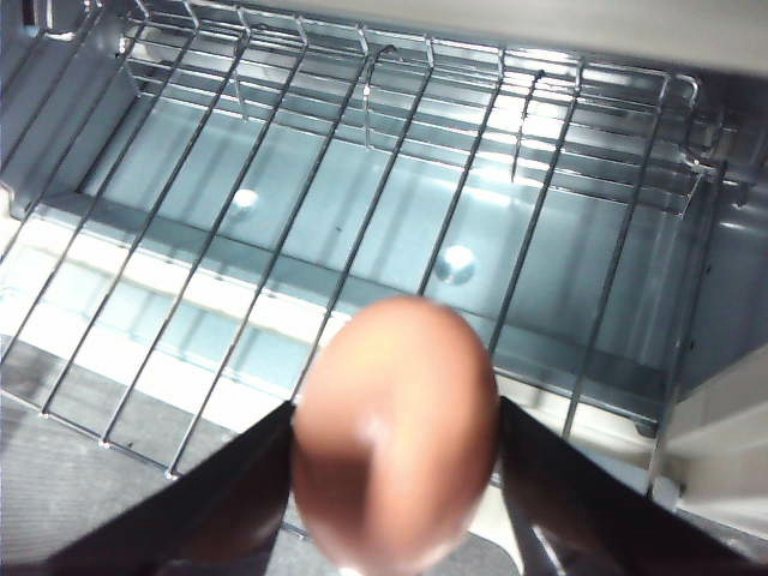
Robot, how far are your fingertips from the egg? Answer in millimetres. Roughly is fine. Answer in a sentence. The straight-line distance between the gripper tips and the egg is 33 millimeters.
